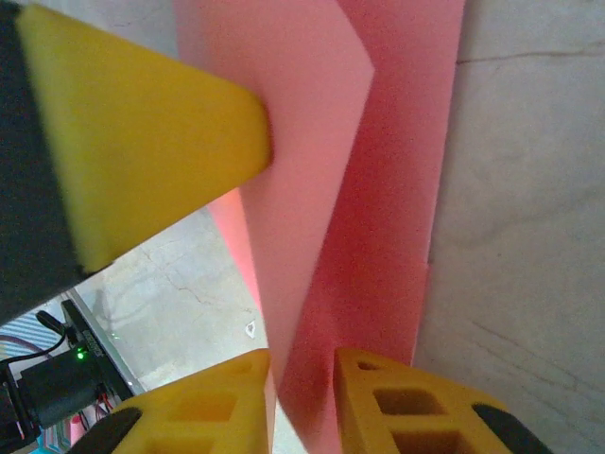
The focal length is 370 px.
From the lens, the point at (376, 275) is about 86 mm away.
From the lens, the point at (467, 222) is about 68 mm away.
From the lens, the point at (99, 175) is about 50 mm away.
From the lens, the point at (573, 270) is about 58 mm away.
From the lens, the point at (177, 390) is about 70 mm away.
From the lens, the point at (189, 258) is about 162 mm away.
